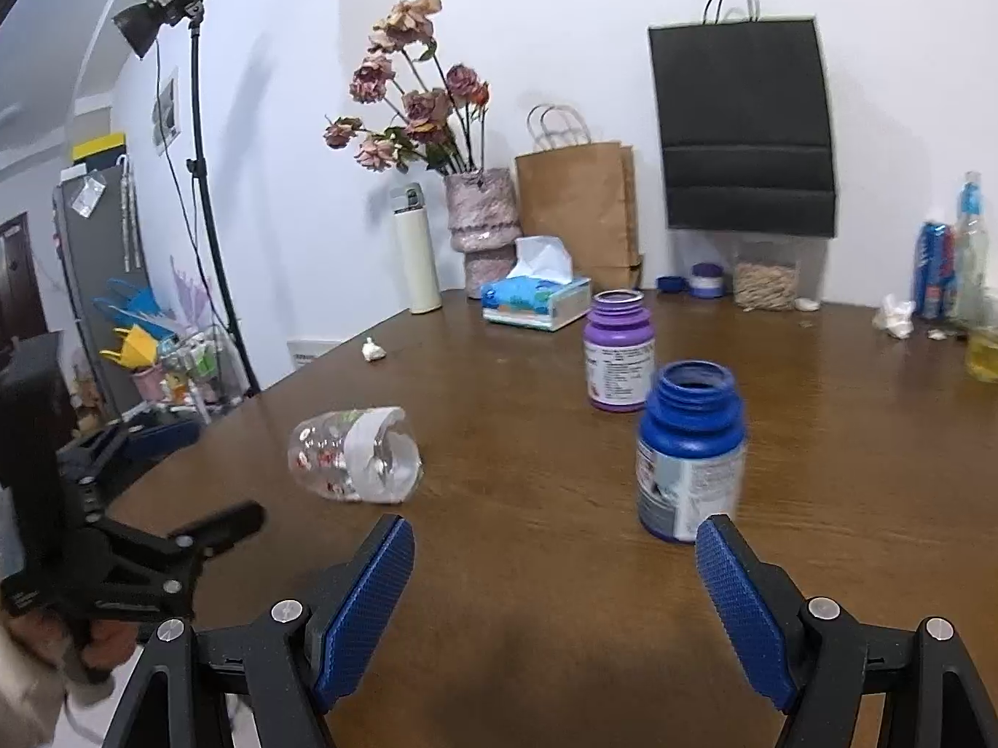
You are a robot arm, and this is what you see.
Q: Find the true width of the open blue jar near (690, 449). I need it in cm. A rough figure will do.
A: Maybe 6 cm.
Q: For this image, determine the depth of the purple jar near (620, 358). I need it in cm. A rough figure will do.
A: 37 cm from the camera.
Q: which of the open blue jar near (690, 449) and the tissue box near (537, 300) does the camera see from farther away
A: My answer is the tissue box.
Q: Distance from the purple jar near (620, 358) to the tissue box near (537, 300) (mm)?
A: Somewhere around 253 mm.
